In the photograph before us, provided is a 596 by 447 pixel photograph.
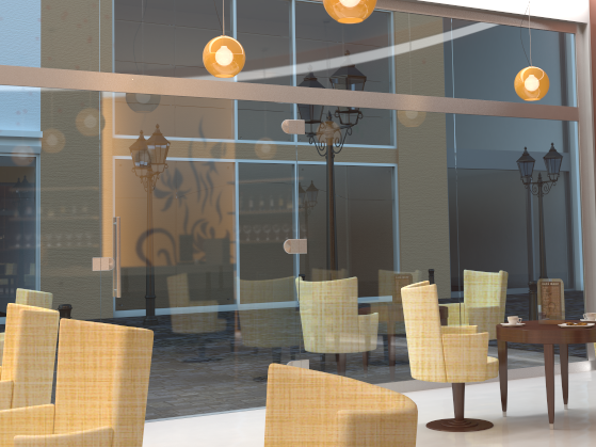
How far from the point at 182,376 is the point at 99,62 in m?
2.48

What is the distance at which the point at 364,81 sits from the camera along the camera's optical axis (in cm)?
825

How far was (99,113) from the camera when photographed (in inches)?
284

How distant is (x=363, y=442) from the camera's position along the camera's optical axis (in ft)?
5.13

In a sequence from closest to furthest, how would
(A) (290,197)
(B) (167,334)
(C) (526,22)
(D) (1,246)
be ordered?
(D) (1,246) → (B) (167,334) → (A) (290,197) → (C) (526,22)

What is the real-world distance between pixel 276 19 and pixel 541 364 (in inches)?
162

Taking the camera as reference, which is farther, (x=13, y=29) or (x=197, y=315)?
(x=197, y=315)

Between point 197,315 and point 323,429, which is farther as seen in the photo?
point 197,315

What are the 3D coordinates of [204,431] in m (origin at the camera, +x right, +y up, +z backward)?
(-0.66, -1.47, -6.88)

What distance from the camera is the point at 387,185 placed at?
8.32 metres

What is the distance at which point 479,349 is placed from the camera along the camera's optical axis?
252 inches

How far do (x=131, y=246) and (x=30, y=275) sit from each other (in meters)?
0.76

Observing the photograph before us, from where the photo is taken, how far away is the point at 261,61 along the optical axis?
782cm

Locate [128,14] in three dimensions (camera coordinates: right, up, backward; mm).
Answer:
(-1302, 1612, -7338)

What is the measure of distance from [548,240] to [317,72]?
2923 mm

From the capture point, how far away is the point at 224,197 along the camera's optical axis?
7.64 m

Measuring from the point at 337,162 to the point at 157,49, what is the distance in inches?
70.6

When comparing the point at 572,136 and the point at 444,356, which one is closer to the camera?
the point at 444,356

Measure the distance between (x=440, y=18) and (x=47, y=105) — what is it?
3.68m

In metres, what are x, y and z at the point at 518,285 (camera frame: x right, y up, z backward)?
(2.11, -0.59, -8.94)

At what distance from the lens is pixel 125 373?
3432mm

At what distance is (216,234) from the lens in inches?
299

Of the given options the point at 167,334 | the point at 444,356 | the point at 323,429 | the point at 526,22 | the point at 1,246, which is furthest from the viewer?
the point at 526,22
